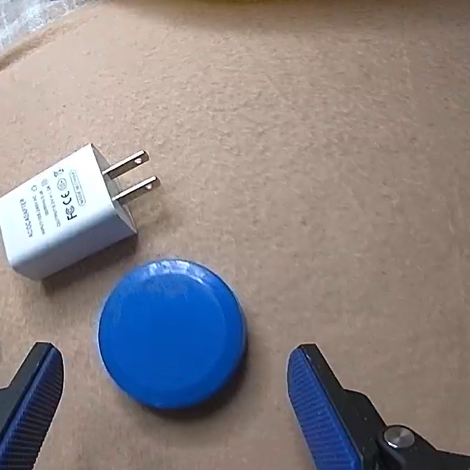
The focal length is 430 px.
If the charger were nudged slightly to the right from the camera's view, would the charger and the blue round lid end up further apart or closer together?
1: further apart 2: closer together
2
Starting from the centre of the picture, which direction leads away from the charger, right or left?
1: right 2: left
1
In a top-to-bottom list of what's in the photo, would the blue round lid be placed after the charger?
1: no 2: yes
2
Trimming the picture strip by strip from its bottom, does the charger survive longer than the blue round lid?
1: no 2: yes
2
